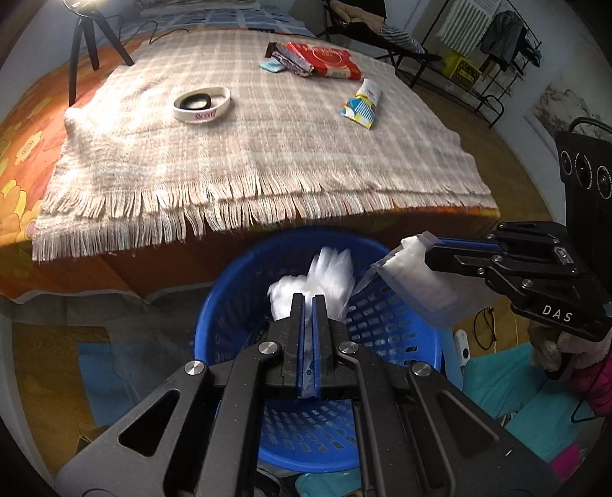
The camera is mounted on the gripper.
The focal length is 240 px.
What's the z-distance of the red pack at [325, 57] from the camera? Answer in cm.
30.6
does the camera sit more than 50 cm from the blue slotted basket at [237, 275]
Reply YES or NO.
NO
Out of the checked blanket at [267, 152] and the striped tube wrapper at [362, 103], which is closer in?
checked blanket
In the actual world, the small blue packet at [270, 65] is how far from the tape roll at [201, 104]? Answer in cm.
15.7
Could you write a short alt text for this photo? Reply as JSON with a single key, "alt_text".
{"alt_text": "Black grippers hold white items over a blue container beside a fringed, checked covering with a few small objects on it."}
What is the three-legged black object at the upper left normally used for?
Holding up a light or camera
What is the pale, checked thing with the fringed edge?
A blanket
